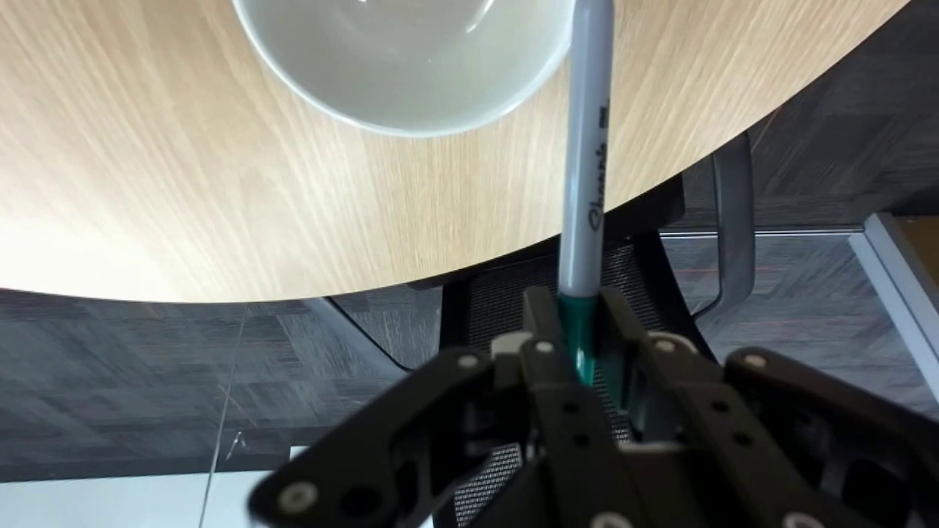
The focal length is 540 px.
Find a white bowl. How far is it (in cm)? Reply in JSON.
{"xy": [415, 67], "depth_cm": 26.0}
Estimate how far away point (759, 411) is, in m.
0.116
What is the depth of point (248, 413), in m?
3.020
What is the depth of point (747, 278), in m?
0.712
